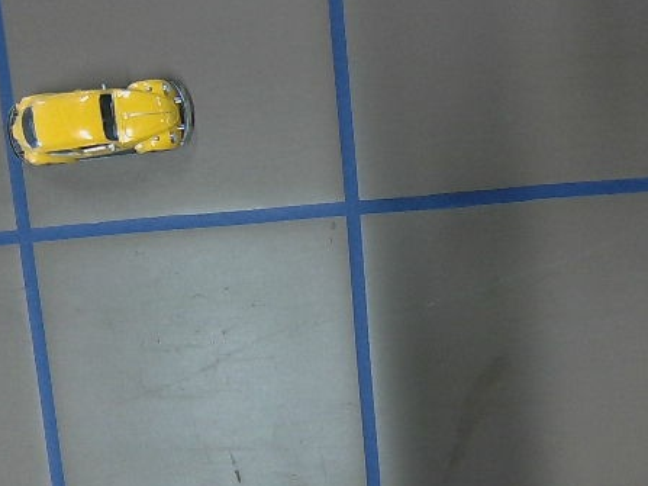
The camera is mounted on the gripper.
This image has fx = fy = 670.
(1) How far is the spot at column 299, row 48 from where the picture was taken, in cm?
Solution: 48 centimetres
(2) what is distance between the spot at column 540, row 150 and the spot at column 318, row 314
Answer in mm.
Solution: 196 millimetres
